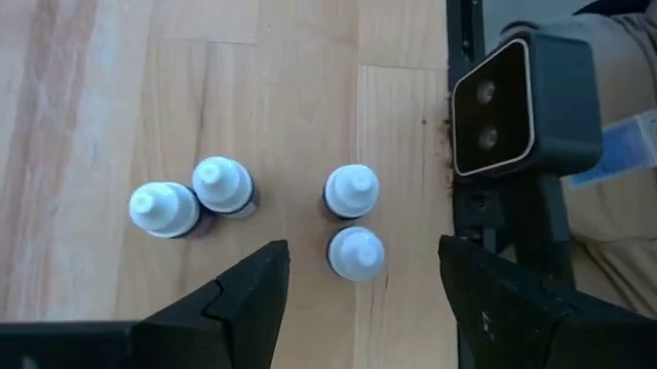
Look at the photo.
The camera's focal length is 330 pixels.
Alignment to the white-capped bottle at pixel [350, 195], two components please: lateral and vertical.
Left by 4 mm, then up by 19 mm.
